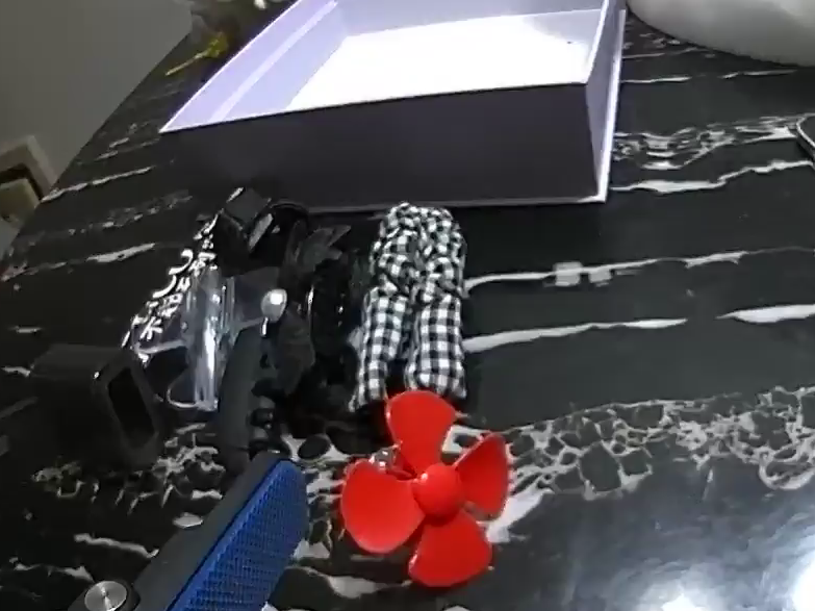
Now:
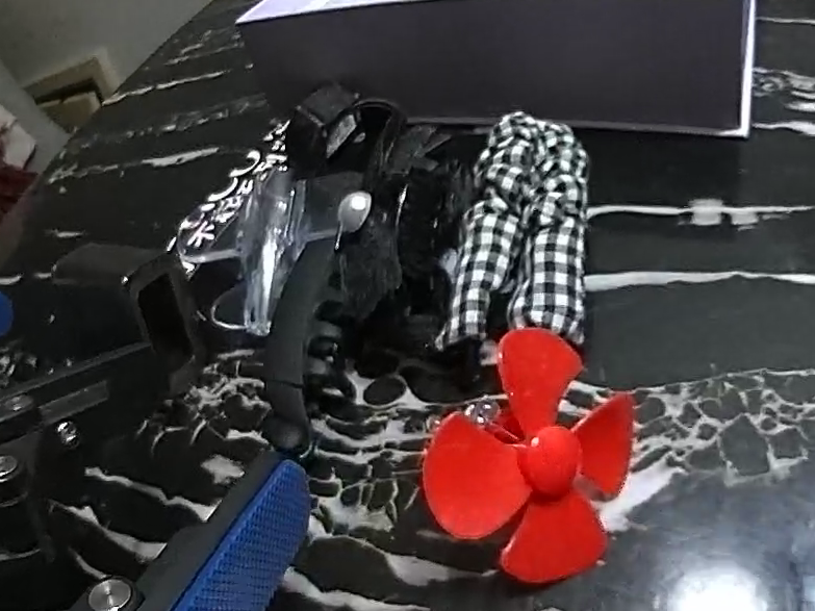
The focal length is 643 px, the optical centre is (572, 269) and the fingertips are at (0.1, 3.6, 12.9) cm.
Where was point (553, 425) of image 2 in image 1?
[437, 464]
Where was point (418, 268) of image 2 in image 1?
[329, 347]
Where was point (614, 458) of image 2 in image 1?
[492, 485]
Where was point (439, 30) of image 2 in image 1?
[333, 135]
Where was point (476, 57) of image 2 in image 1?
[367, 153]
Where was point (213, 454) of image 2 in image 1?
[182, 512]
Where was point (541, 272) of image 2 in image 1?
[426, 342]
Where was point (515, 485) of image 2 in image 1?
[412, 512]
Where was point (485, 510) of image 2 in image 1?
[390, 533]
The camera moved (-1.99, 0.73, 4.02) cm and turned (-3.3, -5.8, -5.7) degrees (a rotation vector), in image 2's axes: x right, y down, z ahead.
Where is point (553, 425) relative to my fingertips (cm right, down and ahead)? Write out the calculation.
Match in image 1: (437, 464)
Lens distortion: too large to triangulate
Depth by eye ≈ 12.9 cm
Right of the camera = (x - centre x) * depth / focal length = (553 - 572) * 12.9 / 643 = -0.4 cm
Down from the camera = (y - centre y) * depth / focal length = (425 - 269) * 12.9 / 643 = 3.1 cm
From the fingertips = (right, down, depth) - fingertips = (-0.4, 3.1, 12.9) - (0.1, 3.6, 12.9) = (-0.5, -0.5, 0.0) cm
Would closing now pinch that exact spot? yes
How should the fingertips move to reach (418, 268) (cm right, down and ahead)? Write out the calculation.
Match in image 1: (329, 347)
Lens distortion: too large to triangulate
Depth by eye ≈ 17.0 cm
Right of the camera = (x - centre x) * depth / focal length = (418 - 572) * 17.0 / 643 = -4.1 cm
Down from the camera = (y - centre y) * depth / focal length = (268 - 269) * 17.0 / 643 = 0.0 cm
From the fingertips = (right, down, depth) - fingertips = (-4.1, 0.0, 17.0) - (0.1, 3.6, 12.9) = (-4.2, -3.6, 4.1) cm
Would closing now pinch that exact spot? no
